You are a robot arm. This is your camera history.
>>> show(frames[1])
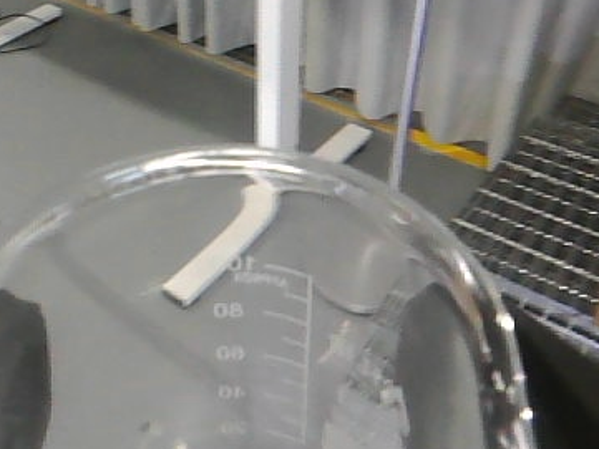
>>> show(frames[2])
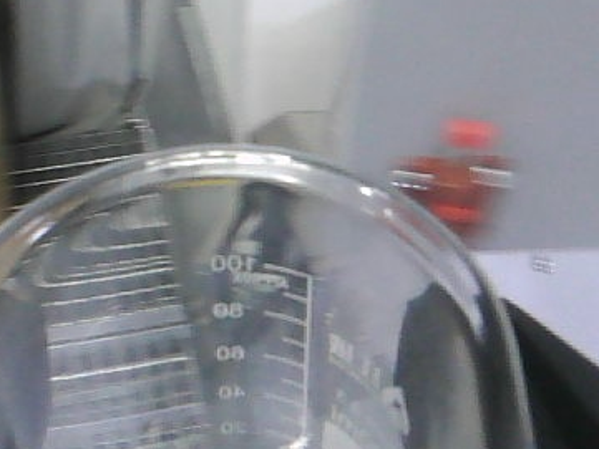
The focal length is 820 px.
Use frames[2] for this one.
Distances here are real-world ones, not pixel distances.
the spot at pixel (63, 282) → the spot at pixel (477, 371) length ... 0.05 m.
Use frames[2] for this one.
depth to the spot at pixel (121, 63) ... 1.53 m.
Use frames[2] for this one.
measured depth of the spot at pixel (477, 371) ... 0.10 m.
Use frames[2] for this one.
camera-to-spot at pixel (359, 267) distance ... 0.11 m.
